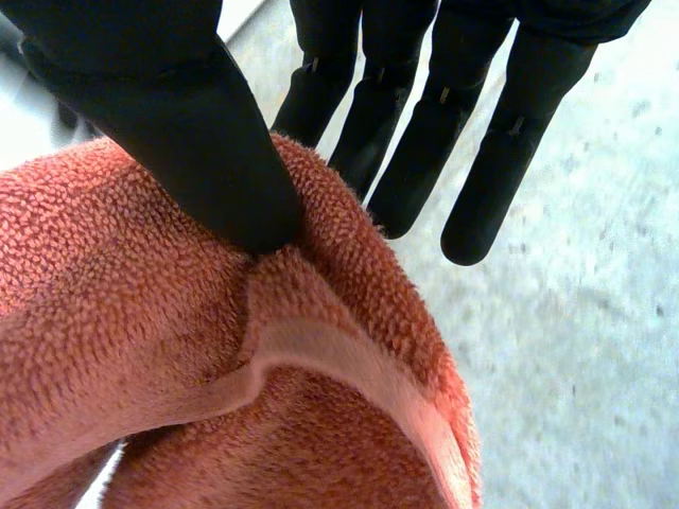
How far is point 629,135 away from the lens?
61.4 cm

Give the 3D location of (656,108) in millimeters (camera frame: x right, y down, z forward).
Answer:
(477, -212, 616)

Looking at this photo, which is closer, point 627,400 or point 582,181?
point 627,400

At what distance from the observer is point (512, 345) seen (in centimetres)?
57.1

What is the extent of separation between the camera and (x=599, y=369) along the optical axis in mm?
534

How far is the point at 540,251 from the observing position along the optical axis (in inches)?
23.55

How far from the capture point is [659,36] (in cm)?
65.2

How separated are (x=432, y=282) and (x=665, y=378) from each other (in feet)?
1.012

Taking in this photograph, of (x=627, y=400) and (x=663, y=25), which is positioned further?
(x=663, y=25)

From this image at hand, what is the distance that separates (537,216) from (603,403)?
26.3 cm

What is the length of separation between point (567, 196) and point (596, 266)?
4.37 inches

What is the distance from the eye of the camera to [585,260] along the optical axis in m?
0.578

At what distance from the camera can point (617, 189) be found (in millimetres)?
595

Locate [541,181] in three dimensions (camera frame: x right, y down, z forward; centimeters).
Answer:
(31.1, -10.5, 62.9)

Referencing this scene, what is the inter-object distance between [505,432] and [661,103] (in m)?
0.533

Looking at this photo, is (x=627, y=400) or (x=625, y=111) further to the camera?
(x=625, y=111)

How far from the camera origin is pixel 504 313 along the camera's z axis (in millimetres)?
587

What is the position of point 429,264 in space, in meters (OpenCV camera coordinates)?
(0.143, 0.021, 0.639)

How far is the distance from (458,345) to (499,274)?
0.390 feet

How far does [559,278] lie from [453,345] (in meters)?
0.174

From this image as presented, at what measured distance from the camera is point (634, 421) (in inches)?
19.96
